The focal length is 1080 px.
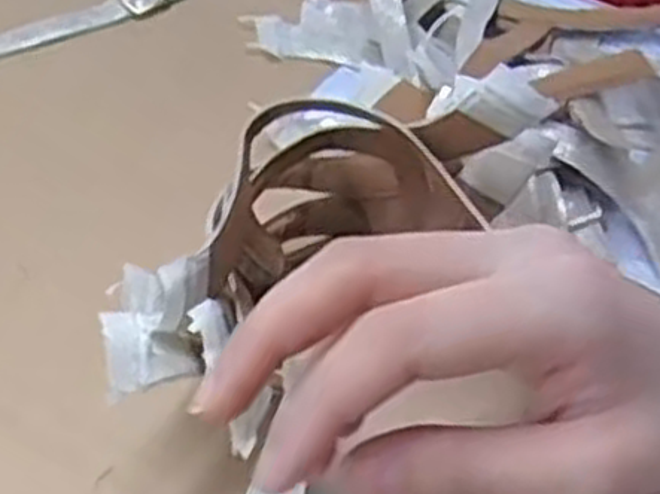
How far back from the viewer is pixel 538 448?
0.790ft

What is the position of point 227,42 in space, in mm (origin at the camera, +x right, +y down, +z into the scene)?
(-65, -130, 683)

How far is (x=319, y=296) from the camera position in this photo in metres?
0.241

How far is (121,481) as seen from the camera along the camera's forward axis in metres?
0.459

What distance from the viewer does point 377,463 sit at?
9.49 inches

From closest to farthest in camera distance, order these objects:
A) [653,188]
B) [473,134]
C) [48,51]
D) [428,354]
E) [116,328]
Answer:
[428,354], [116,328], [473,134], [653,188], [48,51]

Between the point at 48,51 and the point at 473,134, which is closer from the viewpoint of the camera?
the point at 473,134

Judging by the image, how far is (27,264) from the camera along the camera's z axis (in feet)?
1.797

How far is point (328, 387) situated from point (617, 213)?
0.368m

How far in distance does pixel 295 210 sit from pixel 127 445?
0.443 feet

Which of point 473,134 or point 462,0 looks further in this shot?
point 462,0

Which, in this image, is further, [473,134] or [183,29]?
[183,29]

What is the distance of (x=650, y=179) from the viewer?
21.53 inches

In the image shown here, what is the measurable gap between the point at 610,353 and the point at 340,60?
0.450 m

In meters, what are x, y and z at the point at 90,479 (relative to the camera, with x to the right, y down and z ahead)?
(-0.100, 0.097, 0.461)

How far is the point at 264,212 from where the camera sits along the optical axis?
0.539 m

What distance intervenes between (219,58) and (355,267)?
0.456 meters

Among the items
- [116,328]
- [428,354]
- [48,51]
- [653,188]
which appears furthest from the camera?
[48,51]

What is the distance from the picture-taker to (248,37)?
0.677 meters

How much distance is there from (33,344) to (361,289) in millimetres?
303

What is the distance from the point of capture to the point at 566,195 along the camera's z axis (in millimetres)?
559

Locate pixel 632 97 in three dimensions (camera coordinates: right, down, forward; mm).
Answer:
(173, -86, 607)

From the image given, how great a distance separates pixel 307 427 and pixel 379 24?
0.444 metres
